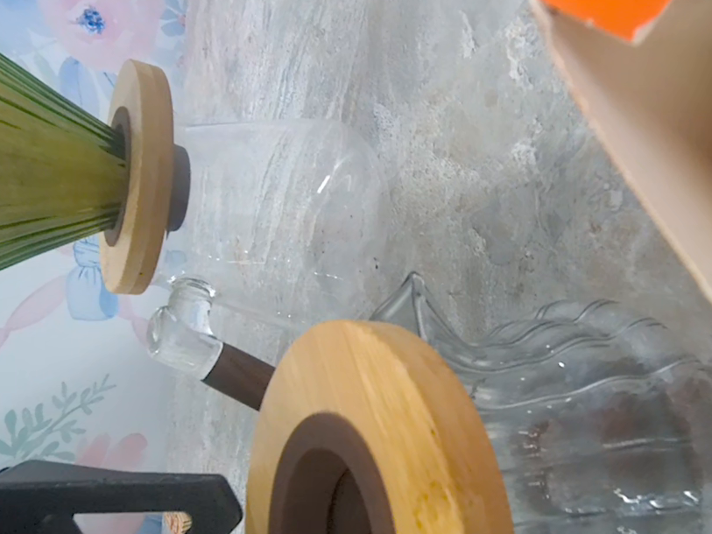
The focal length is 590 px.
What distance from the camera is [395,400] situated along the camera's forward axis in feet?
0.381

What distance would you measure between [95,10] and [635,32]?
0.830m

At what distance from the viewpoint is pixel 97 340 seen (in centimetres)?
74.4

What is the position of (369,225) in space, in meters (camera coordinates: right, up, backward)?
(0.010, 0.021, -0.342)

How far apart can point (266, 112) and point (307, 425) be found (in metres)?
0.399

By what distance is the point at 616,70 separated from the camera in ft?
0.241

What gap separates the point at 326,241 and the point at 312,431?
0.256 m

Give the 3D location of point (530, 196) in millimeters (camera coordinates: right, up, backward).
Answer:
(72, 27, -236)

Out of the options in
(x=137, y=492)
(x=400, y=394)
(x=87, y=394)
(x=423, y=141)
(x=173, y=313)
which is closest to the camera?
(x=400, y=394)

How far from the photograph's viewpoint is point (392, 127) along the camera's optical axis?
1.108 ft

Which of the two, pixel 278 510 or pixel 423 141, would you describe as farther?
pixel 423 141

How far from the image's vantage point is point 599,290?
199 mm

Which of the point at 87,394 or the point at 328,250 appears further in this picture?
the point at 87,394

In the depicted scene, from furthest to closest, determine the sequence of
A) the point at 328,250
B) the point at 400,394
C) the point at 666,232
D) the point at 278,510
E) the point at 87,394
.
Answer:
the point at 87,394, the point at 328,250, the point at 278,510, the point at 400,394, the point at 666,232

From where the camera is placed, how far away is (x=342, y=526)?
145mm

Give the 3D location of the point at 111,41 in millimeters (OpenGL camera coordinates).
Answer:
(-273, 243, -799)

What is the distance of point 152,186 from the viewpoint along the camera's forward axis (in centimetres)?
26.8

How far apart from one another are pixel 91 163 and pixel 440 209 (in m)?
0.149

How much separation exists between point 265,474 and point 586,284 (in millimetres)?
124

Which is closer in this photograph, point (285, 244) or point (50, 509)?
point (50, 509)

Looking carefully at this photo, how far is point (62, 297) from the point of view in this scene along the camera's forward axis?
28.94 inches

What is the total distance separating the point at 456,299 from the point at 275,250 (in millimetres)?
222

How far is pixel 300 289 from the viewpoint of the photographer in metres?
0.420
